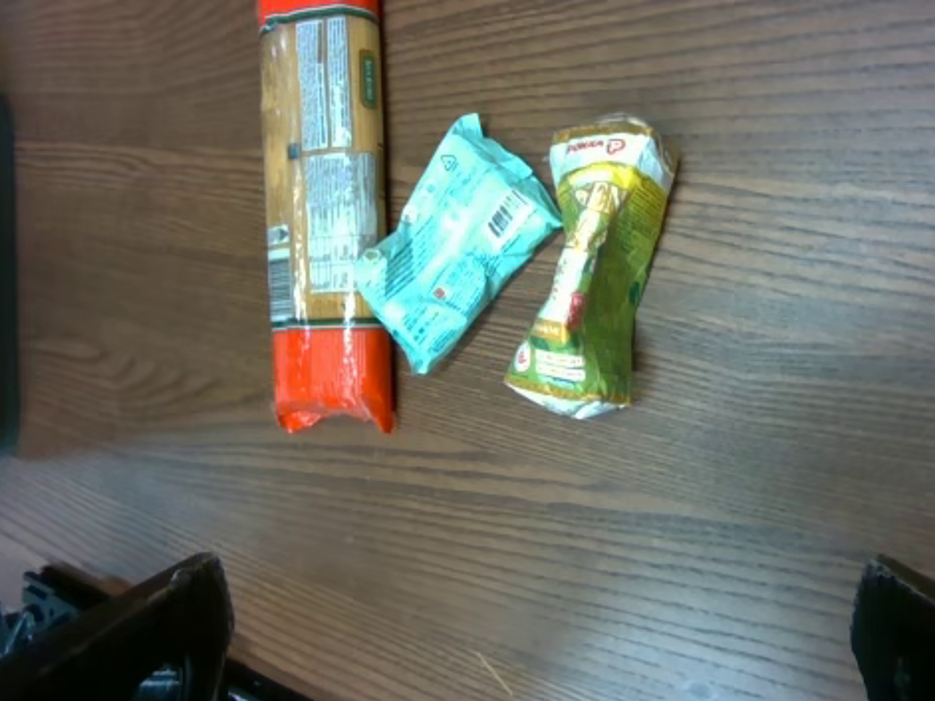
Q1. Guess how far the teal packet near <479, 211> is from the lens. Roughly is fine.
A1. 13 inches

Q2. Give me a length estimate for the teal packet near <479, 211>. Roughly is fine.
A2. 4 inches

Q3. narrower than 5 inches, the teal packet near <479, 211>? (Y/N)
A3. Y

